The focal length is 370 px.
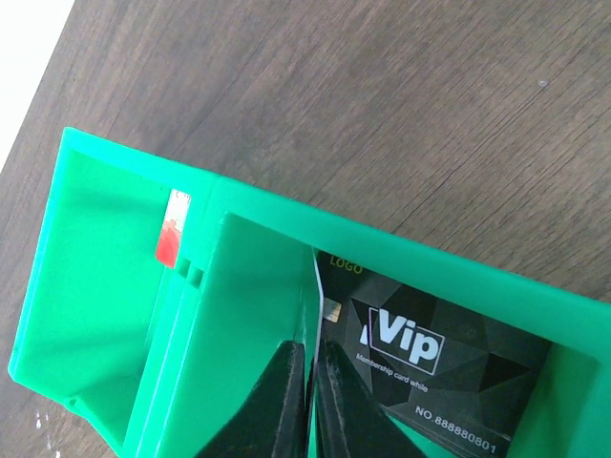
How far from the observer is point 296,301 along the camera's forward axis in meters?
0.168

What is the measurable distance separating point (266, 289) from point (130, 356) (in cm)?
16.1

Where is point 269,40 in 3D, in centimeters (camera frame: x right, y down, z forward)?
(-2.0, -11.4, 22.3)

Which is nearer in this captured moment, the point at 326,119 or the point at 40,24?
the point at 326,119

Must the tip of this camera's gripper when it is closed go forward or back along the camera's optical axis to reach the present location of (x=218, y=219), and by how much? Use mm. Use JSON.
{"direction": "forward", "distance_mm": 27}

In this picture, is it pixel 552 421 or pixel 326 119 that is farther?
pixel 326 119

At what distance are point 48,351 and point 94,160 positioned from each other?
113 millimetres

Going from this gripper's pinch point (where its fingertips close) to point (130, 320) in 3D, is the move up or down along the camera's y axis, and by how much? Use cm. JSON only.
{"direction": "down", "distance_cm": 2.6}

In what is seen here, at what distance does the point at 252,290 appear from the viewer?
0.459 feet

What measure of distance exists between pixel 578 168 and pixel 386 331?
0.093 m

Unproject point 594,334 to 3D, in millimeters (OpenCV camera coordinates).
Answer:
(53, 19, 68)

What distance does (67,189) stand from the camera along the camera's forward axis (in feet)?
0.627

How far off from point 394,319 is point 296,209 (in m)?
0.064

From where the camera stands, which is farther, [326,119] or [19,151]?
[19,151]

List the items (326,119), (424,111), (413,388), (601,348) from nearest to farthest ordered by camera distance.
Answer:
(601,348)
(413,388)
(424,111)
(326,119)

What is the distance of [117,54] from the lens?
1.052 ft

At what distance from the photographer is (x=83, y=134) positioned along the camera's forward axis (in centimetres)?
18.1

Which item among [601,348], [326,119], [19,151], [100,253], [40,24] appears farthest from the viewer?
[19,151]

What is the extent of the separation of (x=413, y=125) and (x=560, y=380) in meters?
0.117

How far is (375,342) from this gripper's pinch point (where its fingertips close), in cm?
5.7

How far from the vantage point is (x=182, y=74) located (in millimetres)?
268

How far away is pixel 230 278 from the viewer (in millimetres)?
129

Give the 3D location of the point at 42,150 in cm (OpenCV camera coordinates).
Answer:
(-27.5, -8.3, 38.9)

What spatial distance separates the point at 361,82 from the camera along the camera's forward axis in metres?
0.187

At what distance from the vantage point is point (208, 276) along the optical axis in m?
0.122

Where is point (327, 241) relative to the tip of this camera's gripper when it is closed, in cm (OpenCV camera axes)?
(0.5, -3.1, 0.5)

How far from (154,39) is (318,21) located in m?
0.158
